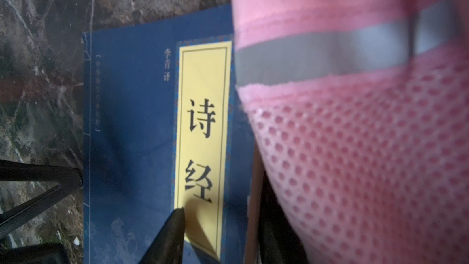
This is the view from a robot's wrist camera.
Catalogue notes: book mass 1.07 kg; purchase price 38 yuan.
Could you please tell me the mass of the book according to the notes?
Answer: According to the notes, the book has a mass of 1.07 kg.
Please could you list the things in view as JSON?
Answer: ["blue book with a yellow label", "pink mesh item with a grey stripe", "dark marbled surface", "dark gripper fingers", "black object at the left edge"]
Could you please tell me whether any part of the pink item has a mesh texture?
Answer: Yes, part of the pink item has a mesh texture.
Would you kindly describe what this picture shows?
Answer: A blue book with Chinese characters on a yellow label lies on a dark marbled surface, partly covered by a pink mesh item with a grey stripe, with dark gripper fingers at the bottom edge.
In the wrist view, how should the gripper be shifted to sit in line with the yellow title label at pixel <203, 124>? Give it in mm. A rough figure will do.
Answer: left by 7 mm / up by 41 mm
